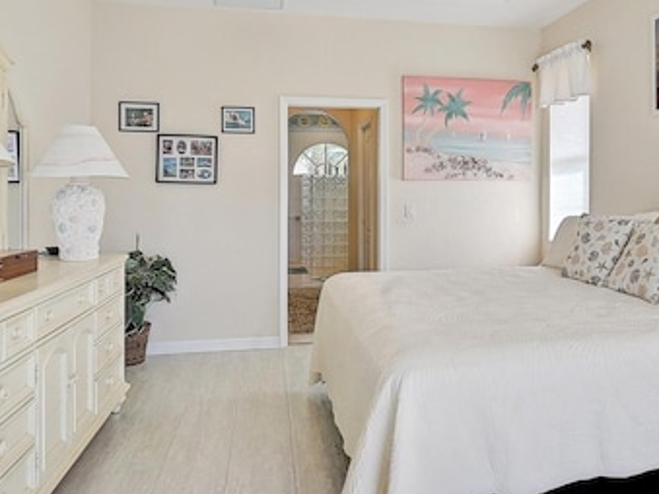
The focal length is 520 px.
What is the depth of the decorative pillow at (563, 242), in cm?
330.4
